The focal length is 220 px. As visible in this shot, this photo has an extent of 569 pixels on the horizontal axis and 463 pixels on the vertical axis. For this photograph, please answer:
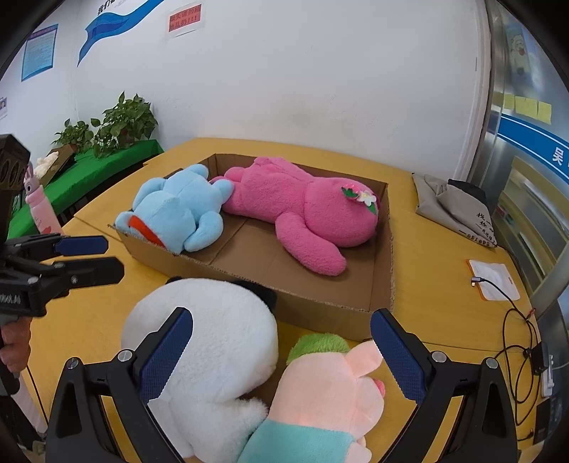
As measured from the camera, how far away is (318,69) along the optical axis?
66.3cm

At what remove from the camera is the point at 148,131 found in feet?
3.38

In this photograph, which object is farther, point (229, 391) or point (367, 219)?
point (367, 219)

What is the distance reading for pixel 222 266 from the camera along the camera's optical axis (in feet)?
1.18

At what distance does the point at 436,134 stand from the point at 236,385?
3.115 feet

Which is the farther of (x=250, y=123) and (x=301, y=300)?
(x=250, y=123)

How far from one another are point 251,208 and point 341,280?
0.21 meters

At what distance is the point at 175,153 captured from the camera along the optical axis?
2.815 feet

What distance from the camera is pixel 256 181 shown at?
15.81 inches

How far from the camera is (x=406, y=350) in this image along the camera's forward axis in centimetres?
6.9

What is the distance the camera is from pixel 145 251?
304 millimetres

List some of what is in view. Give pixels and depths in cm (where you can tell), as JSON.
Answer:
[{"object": "blue plush", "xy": [177, 213], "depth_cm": 33.4}, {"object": "pink bottle", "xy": [38, 210]}, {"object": "white panda plush", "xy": [213, 353], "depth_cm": 15.7}, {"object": "grey cloth bag", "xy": [455, 210], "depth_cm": 47.4}, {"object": "pink plush", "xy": [305, 210], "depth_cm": 38.2}, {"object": "shallow cardboard box", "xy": [320, 306], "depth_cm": 22.3}]

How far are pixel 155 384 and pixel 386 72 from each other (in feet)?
3.16

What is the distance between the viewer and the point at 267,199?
401 mm

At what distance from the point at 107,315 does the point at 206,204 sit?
26.5 centimetres

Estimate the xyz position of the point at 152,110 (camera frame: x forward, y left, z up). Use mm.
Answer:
(1030, 810, 839)

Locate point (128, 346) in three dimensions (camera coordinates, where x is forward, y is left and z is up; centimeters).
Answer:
(15.4, 14.5, -9.7)

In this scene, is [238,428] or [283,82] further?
[283,82]
